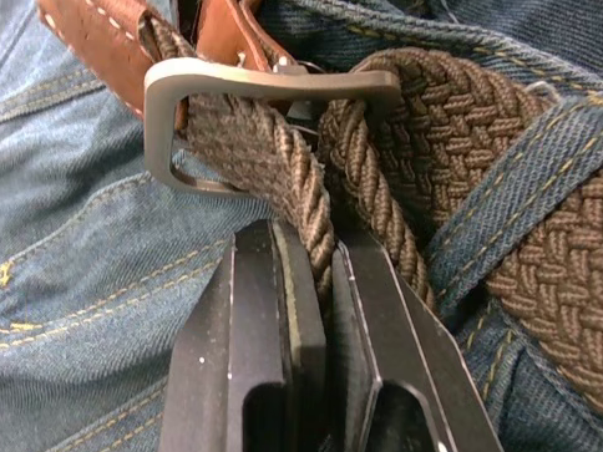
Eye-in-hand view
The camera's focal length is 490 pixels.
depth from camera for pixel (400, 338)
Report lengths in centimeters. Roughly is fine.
6 cm

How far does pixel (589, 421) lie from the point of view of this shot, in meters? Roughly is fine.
0.08 m

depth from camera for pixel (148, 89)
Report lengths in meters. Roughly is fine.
0.08 m

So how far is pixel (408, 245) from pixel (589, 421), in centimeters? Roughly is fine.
4 cm

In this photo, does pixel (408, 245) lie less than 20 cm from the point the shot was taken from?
yes

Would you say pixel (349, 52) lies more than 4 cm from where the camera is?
yes

